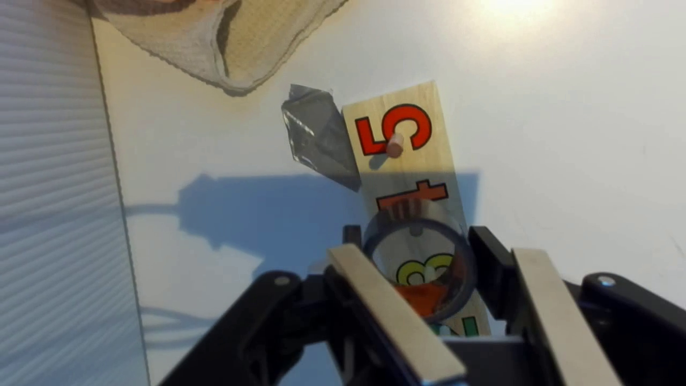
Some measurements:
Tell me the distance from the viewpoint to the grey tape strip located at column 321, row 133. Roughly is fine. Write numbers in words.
twenty-four centimetres

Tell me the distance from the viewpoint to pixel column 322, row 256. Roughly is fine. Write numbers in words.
twenty-six centimetres

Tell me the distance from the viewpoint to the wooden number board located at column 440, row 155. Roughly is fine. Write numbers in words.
twenty-two centimetres

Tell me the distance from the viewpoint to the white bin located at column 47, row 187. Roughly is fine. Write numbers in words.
twenty-one centimetres

